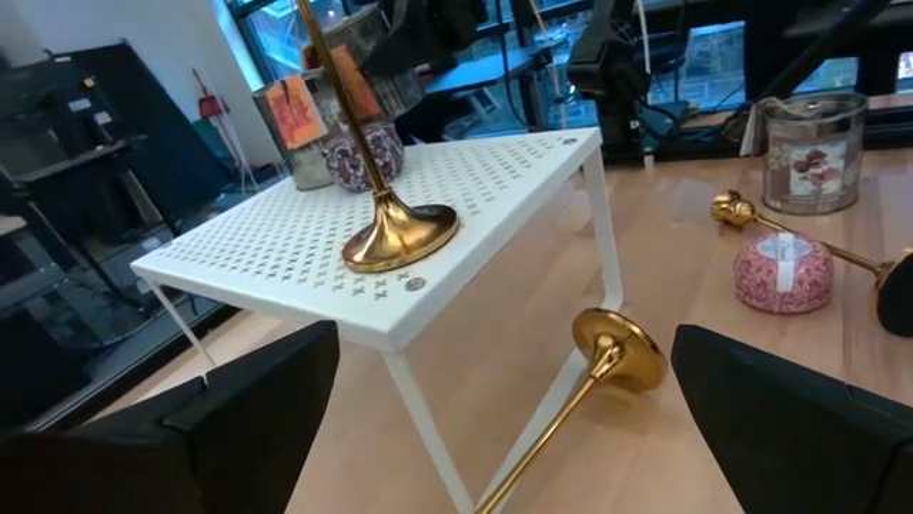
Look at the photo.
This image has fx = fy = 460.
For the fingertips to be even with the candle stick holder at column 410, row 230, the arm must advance 13.6 centimeters.
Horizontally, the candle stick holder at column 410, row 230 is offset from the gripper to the left.
